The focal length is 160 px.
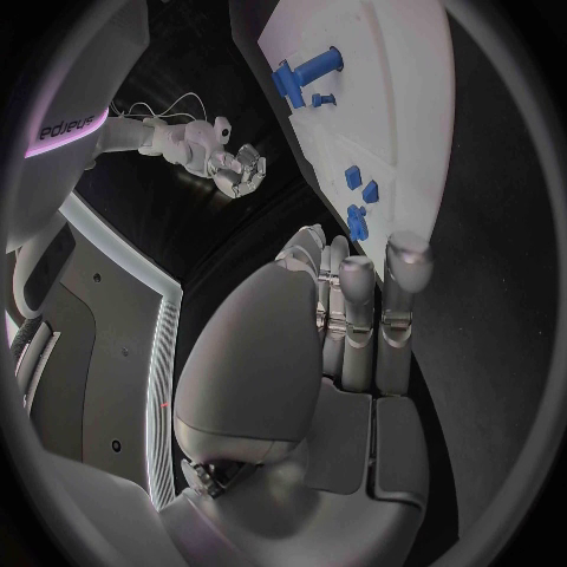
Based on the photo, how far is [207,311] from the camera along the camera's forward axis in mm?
903

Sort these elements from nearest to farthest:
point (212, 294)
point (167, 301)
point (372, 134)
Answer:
point (372, 134) → point (212, 294) → point (167, 301)

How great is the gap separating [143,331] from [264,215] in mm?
1167

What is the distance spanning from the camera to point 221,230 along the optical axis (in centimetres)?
99.3

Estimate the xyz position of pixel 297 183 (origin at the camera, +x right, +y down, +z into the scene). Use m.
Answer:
(0.060, -0.408, 0.752)

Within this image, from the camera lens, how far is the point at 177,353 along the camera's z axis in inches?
40.40

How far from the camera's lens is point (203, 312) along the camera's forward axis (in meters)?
0.931

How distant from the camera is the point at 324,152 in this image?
251 mm

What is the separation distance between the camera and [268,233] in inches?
30.03

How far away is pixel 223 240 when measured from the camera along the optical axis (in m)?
1.021

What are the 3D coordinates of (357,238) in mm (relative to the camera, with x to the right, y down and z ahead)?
(131, -68, 270)

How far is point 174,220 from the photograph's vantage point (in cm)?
92.9

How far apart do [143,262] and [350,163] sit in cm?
170.0

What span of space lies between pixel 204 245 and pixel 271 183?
622 mm

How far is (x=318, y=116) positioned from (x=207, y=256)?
1.143 meters

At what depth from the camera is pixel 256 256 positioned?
29.92 inches

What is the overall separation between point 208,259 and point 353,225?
1089 mm

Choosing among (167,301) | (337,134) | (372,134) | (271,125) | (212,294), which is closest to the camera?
(372,134)

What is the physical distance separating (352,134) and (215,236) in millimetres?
1052

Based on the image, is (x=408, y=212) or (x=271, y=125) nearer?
(x=408, y=212)

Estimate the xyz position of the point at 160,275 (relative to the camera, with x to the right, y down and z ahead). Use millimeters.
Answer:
(-1170, -63, 1236)

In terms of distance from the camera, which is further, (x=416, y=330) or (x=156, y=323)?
(x=156, y=323)

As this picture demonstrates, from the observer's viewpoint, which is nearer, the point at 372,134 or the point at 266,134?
the point at 372,134
